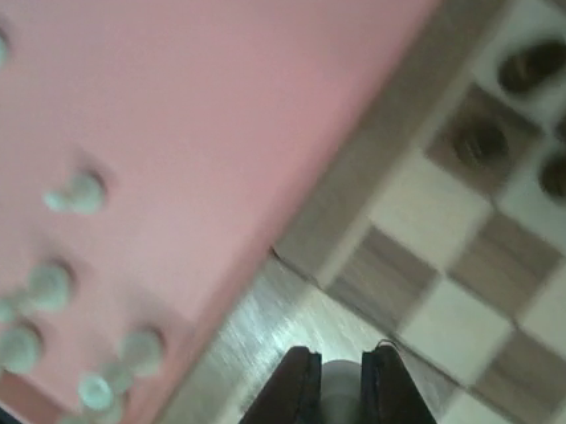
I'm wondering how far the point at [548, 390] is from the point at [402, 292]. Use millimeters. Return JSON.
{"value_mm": 61}
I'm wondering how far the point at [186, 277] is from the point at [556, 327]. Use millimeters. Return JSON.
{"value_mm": 143}
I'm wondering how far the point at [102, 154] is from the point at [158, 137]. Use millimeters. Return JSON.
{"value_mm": 26}
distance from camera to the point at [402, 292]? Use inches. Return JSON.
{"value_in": 7.1}
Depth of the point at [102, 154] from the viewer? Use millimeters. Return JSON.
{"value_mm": 222}
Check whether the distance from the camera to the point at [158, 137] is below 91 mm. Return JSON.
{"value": false}
